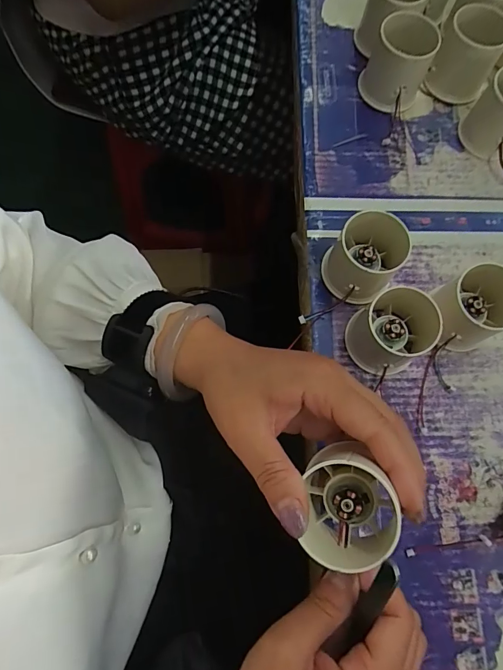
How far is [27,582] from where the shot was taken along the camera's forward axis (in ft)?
0.586

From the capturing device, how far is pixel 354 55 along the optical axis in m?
0.398

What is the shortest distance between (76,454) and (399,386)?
0.232 metres

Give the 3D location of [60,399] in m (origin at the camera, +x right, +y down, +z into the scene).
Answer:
(-0.103, 0.035, 0.213)

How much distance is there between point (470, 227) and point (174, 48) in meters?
0.451

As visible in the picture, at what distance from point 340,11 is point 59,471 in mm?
485

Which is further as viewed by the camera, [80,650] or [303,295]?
[303,295]

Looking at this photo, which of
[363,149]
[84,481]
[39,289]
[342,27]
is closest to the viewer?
[84,481]

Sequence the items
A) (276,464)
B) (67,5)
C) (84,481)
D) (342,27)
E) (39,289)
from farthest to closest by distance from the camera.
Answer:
1. (67,5)
2. (342,27)
3. (39,289)
4. (84,481)
5. (276,464)

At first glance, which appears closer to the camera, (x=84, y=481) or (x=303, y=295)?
(x=84, y=481)

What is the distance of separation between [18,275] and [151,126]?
0.394 meters

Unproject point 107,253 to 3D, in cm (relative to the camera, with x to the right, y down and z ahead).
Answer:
(-10.4, -5.8, 29.3)

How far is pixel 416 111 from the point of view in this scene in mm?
386

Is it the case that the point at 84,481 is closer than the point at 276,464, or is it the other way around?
the point at 276,464

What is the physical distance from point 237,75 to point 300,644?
2.075 feet

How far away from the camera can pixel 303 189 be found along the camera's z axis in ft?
1.165

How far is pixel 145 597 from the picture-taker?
275 millimetres

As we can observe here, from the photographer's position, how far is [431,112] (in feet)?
1.262

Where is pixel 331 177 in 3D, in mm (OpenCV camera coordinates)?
(70, -137, 357)

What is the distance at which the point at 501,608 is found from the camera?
0.264 meters

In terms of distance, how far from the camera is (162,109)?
1.856ft

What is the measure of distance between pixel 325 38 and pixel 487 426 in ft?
1.287

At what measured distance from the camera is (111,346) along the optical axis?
0.273m
